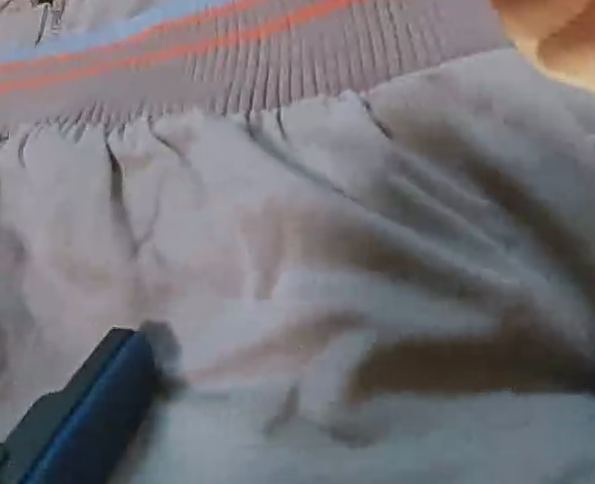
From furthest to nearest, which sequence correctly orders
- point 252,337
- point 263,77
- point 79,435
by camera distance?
point 263,77 → point 252,337 → point 79,435

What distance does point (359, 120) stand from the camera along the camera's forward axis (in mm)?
118

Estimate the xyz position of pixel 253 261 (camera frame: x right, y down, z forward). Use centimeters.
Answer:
(-0.9, 0.4, 11.4)

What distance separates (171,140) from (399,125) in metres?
0.058

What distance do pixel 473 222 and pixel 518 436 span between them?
1.73 inches

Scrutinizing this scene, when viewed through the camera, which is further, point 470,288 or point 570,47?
point 570,47

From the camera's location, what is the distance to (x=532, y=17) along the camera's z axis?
0.550 feet

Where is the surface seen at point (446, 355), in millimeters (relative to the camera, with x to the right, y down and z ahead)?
(28, 22, 101)

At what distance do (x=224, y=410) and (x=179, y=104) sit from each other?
0.079 m

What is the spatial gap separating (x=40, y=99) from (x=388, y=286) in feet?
0.425

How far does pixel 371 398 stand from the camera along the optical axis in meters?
0.101

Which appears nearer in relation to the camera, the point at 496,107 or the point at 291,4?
the point at 496,107

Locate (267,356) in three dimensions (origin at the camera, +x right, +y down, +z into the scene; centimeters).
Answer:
(-0.6, 2.2, 10.6)

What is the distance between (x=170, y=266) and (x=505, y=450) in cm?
7.9

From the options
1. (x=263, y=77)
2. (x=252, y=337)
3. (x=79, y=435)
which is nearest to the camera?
(x=79, y=435)

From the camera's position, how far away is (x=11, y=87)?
0.561ft

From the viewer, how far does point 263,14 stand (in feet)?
0.456

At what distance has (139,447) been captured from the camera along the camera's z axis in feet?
0.337

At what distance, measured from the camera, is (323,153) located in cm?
11.9

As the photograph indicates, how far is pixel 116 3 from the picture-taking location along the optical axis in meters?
0.175

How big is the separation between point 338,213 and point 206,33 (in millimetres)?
72

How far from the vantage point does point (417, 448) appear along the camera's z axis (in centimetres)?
9.6
